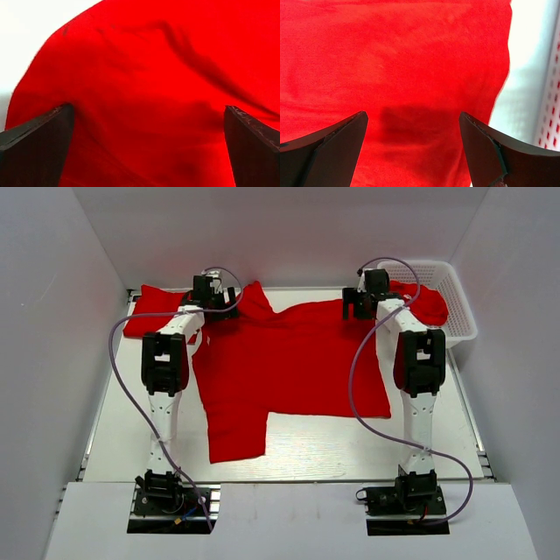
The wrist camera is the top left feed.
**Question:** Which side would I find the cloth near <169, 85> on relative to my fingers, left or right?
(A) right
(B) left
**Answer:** A

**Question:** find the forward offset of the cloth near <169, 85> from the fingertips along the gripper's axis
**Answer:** 1.8 cm

